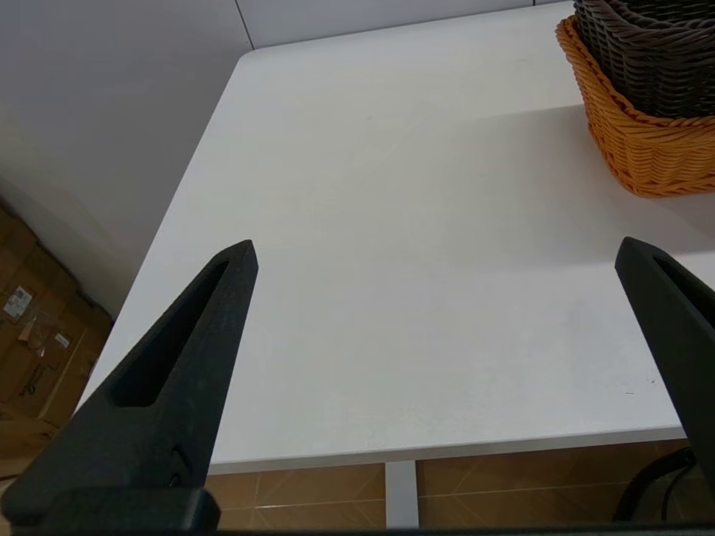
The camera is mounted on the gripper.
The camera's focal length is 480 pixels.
- What's the depth to the spot at pixel 500,46?
a) 34.7 inches
b) 14.5 inches
c) 22.4 inches
- c
- What is the distance between the camera and the spot at pixel 490,123?
a) 38.4 inches
b) 18.5 inches
- b
- What is the depth value of the spot at pixel 579,351?
a) 97.0 inches
b) 23.3 inches
c) 47.5 inches
d) 11.4 inches
- d
